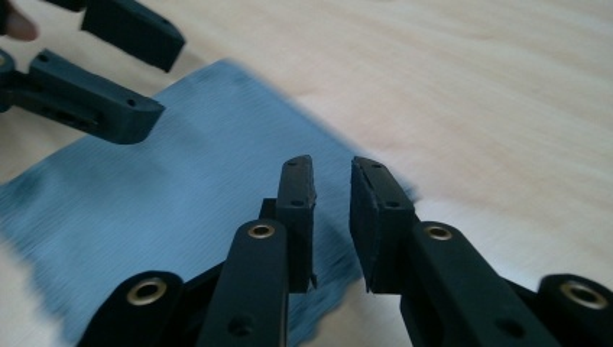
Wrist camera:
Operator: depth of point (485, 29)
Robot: 185 mm.
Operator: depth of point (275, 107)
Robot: 156 mm.
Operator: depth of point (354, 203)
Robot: 91 mm.
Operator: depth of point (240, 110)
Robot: 155 mm.
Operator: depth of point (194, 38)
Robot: 190 mm.
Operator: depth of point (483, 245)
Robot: 120 mm.
